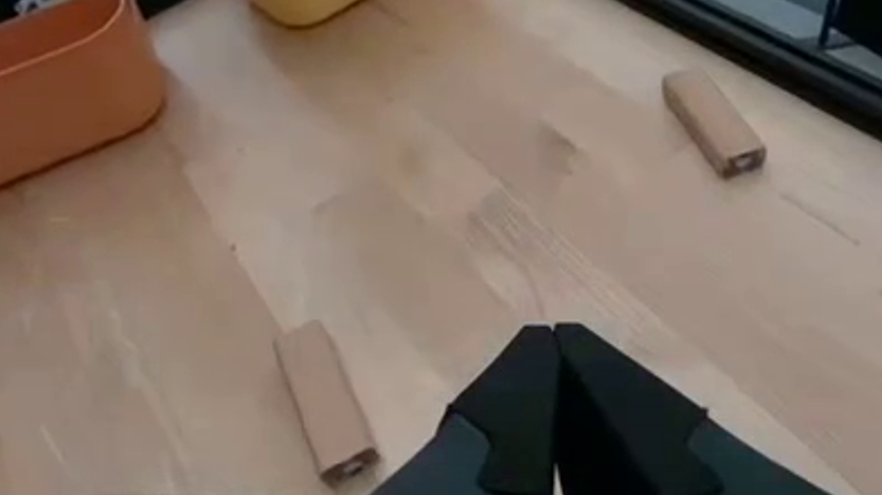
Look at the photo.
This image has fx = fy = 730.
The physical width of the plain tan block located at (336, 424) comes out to 2.5 centimeters.
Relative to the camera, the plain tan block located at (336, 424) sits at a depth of 31.1 centimeters.
